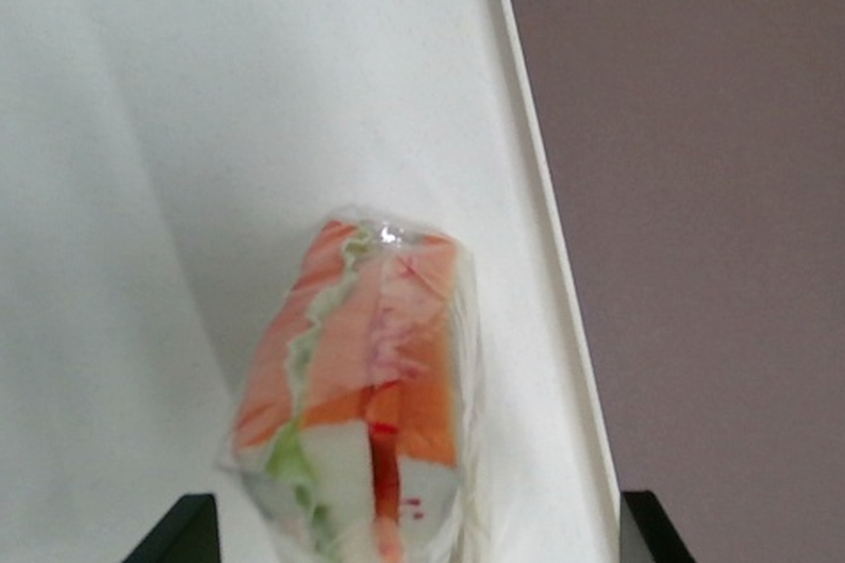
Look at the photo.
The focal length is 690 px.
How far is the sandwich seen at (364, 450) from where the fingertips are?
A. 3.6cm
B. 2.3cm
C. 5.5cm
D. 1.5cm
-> A
